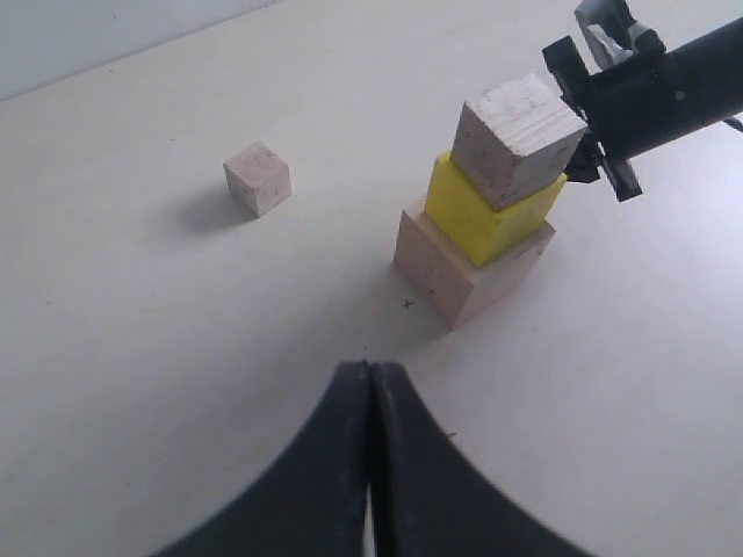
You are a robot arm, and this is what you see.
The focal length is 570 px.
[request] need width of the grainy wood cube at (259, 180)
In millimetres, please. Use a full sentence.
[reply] The estimated width of the grainy wood cube at (259, 180) is 54 mm.
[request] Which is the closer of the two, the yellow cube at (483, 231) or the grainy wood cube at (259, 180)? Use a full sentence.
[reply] Between the grainy wood cube at (259, 180) and the yellow cube at (483, 231), the nearer to the camera turns out to be the yellow cube.
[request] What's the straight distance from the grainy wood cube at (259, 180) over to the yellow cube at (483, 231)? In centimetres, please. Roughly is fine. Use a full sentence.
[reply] The direct distance between the grainy wood cube at (259, 180) and the yellow cube at (483, 231) works out to 20 cm.
